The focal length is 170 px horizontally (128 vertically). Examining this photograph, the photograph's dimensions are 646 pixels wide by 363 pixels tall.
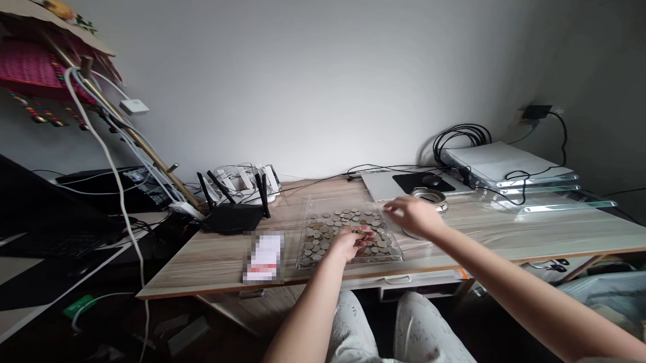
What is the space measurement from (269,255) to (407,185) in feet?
1.855

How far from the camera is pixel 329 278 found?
0.338 m

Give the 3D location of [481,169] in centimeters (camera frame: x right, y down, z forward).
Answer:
(62.1, -6.0, 64.7)

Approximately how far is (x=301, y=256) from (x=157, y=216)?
33.30 inches

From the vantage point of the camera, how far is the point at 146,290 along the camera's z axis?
454 millimetres

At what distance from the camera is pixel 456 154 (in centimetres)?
77.0

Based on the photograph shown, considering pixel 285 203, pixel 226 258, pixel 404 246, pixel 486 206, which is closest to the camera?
pixel 404 246

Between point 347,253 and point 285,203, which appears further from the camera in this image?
point 285,203

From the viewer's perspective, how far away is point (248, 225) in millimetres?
584

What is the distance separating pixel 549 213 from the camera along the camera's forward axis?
1.778 feet

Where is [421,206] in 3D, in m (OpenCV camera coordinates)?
(0.187, 0.063, 0.323)

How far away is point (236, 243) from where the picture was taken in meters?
0.551

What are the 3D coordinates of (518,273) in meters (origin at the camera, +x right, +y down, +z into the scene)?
(0.278, 0.172, 0.241)

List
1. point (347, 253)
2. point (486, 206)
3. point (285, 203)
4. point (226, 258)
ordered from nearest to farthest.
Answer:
point (347, 253), point (226, 258), point (486, 206), point (285, 203)

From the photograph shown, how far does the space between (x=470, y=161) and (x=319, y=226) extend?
720 millimetres

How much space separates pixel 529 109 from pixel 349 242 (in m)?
1.040

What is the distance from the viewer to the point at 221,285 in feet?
1.405

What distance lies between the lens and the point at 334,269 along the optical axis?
1.148ft

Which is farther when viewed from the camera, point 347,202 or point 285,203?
point 285,203

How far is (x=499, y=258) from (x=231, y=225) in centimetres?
65.8

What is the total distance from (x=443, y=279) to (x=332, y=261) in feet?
1.829

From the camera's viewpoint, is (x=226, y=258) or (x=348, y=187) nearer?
(x=226, y=258)

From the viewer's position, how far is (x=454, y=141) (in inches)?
32.12
